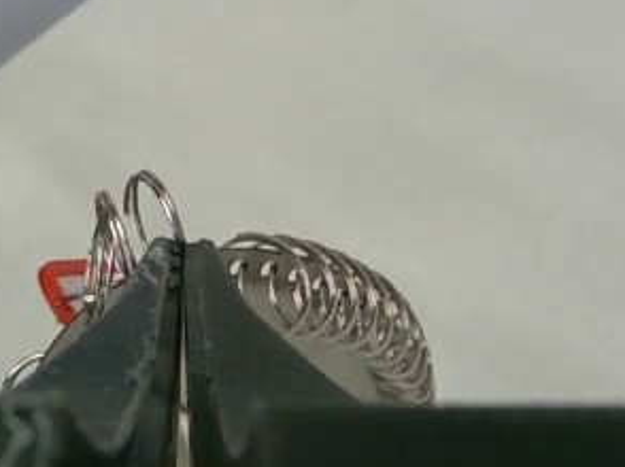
1. Estimate the camera's range to the surface at (11, 43).
Somewhere near 0.825 meters.
2. what depth is the surface at (234, 175) at
Roughly 0.575 meters from the viewpoint.
3. Relative to the camera, is the surface at (217, 285) farther off than the surface at (260, 141)?
No.
4. What depth does the camera see the surface at (275, 200) at?
Its depth is about 0.548 meters.
5. From where this photo was taken, how far away is the surface at (292, 181)?
It's 0.553 meters away.
6. Now find how far the surface at (275, 200) is from the surface at (292, 181).
approx 0.018 meters
